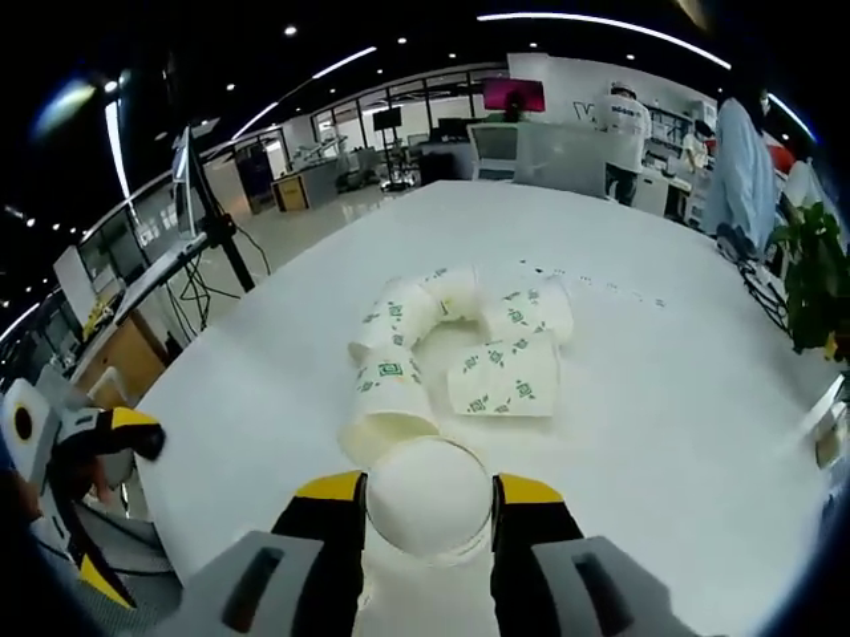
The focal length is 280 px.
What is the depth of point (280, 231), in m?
3.462
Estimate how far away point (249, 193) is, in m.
4.403
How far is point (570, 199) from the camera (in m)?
0.674
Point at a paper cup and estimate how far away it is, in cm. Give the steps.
Location: (502, 377)
Edges: (503, 341), (503, 414)
Apparent size = 414 - 341 = 73 px
Real size ≈ 5.6 cm
Depth = focal length * real size / apparent size = 280 * 5.6 / 73 = 21.5 cm
